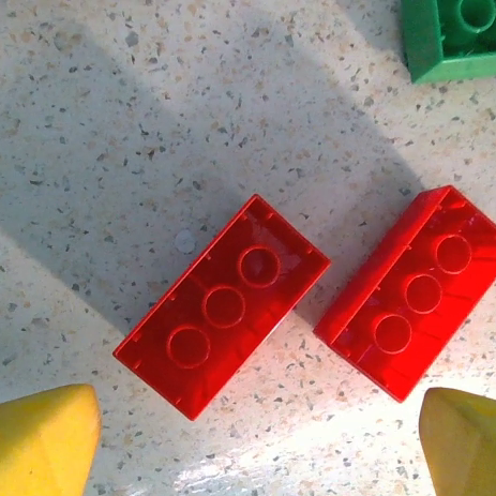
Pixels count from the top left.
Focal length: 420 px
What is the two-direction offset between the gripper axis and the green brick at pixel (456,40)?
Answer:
Right by 0.064 m and up by 0.075 m.
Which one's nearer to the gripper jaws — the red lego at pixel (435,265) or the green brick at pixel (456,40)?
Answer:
The red lego.
